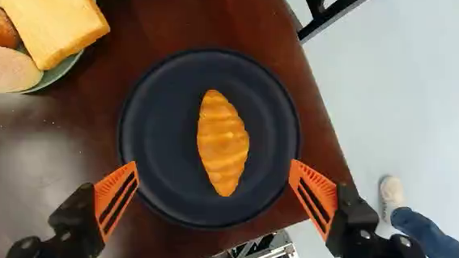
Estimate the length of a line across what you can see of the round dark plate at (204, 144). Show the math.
Physical size ≈ 25.7 cm
Opposite edges: (168, 217), (248, 58)
Apparent size = sqrt((248 - 168)^2 + (217 - 58)^2) = 178 px
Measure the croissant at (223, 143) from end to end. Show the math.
Physical size ≈ 13.6 cm
Opposite edges: (223, 95), (223, 196)
Apparent size = 196 - 95 = 101 px
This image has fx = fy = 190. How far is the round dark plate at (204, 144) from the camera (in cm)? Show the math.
Distance from the camera = focal length * physical size / apparent size = 190 * 25.7 / 178 = 27.4 cm
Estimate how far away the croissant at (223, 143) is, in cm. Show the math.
Distance from the camera = focal length * physical size / apparent size = 190 * 13.6 / 101 = 25.6 cm
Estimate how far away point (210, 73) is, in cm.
27.5
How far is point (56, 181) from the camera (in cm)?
30.2
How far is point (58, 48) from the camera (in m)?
0.25
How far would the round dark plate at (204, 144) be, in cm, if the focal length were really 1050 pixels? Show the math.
Distance from the camera = focal length * physical size / apparent size = 1050 * 25.7 / 178 = 151.6 cm
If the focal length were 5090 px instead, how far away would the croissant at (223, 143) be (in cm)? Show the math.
Distance from the camera = focal length * physical size / apparent size = 5090 * 13.6 / 101 = 685.4 cm
